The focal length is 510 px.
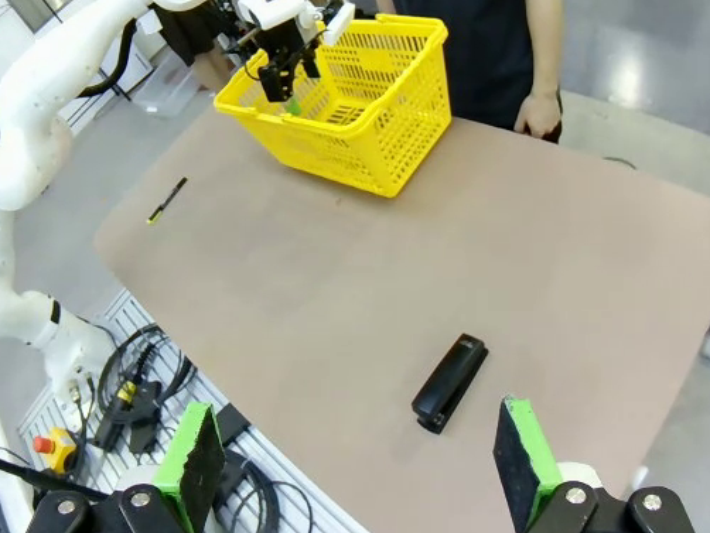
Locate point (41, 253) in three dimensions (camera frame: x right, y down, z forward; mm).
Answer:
(-2202, -83, 3139)

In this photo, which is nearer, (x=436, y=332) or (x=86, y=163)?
(x=436, y=332)

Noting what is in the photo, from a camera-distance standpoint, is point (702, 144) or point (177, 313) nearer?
point (177, 313)

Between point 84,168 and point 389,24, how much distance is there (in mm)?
3570

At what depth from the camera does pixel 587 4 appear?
2367 mm

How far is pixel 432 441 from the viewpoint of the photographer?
57.2 cm

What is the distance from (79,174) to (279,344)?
3566 mm

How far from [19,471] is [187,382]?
0.401 metres

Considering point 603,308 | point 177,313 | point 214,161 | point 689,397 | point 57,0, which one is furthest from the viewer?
point 57,0

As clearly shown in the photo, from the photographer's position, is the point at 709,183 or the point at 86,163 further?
the point at 86,163

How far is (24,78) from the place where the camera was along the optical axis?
1.837ft

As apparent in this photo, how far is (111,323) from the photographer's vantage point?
1146 mm

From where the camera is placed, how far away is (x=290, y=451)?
634mm

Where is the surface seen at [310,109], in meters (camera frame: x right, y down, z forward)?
(-0.087, -0.307, 0.969)

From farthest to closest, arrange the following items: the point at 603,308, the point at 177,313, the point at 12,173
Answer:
the point at 177,313 → the point at 12,173 → the point at 603,308

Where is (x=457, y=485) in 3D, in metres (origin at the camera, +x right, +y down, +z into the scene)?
(0.115, 0.246, 0.531)

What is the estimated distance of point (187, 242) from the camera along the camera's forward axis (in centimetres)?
95.9

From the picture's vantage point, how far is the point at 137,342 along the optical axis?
1.071 meters

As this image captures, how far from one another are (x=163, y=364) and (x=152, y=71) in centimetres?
396.1

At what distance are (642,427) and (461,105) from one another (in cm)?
74.9

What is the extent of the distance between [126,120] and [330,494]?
386.3 cm

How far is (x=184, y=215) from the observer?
101.2 centimetres

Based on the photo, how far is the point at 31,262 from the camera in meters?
3.155
